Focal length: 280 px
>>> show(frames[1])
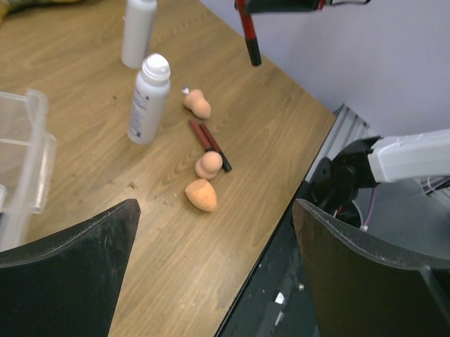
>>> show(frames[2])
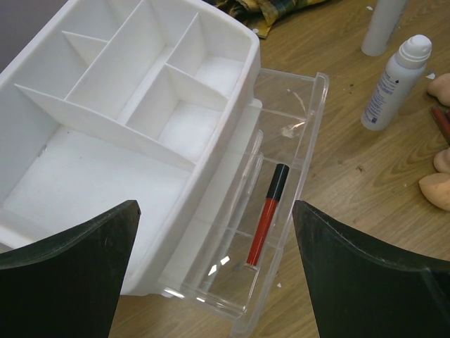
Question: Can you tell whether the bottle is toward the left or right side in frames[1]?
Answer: left

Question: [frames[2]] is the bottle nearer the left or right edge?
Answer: right

